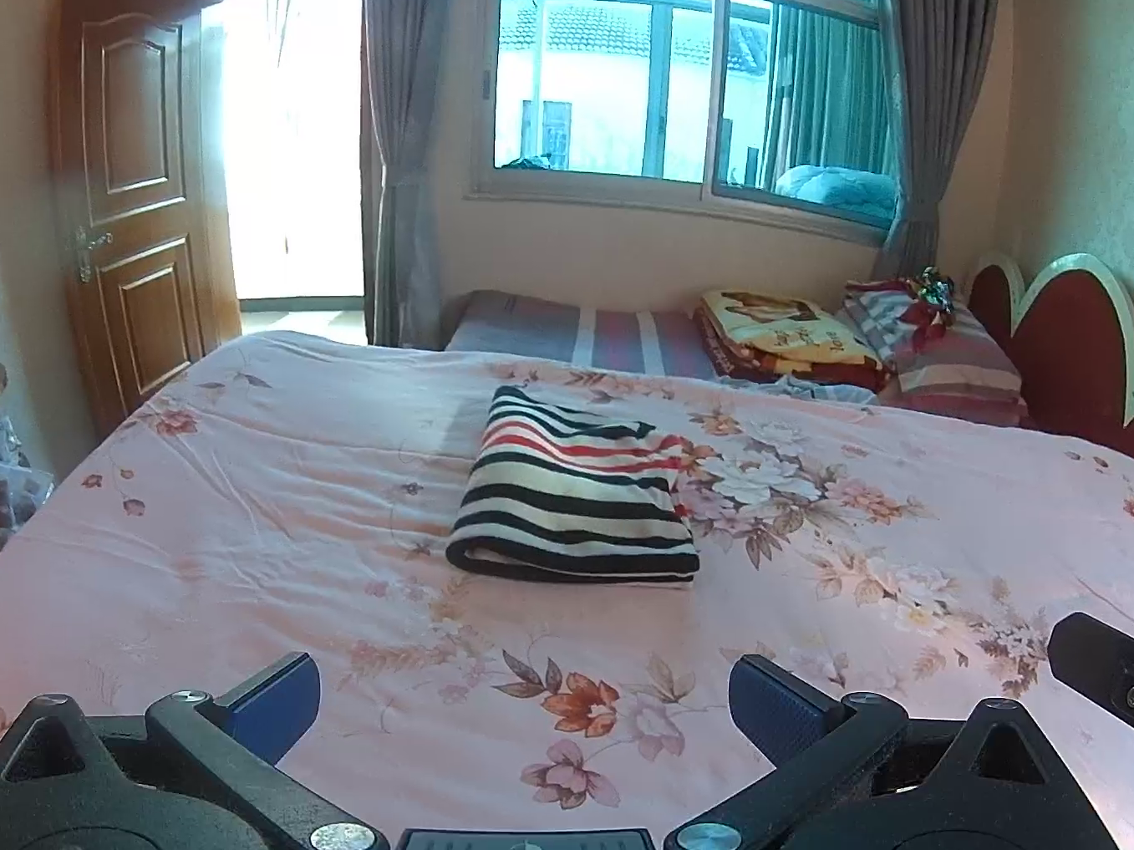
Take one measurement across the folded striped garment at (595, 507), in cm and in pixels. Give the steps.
Real size ≈ 22.2 cm
Edges: (470, 472), (692, 535)
Size in pixels = sqrt((692 - 470)^2 + (535 - 472)^2) = 231 px
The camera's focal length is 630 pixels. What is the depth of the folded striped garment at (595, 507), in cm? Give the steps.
Depth = focal length * real size / size in pixels = 630 * 22.2 / 231 = 60.5 cm
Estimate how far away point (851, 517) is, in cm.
65.5
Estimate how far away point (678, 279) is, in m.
2.149
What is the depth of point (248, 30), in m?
2.328
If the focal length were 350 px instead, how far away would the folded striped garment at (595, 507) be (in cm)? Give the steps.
Depth = focal length * real size / size in pixels = 350 * 22.2 / 231 = 33.6 cm
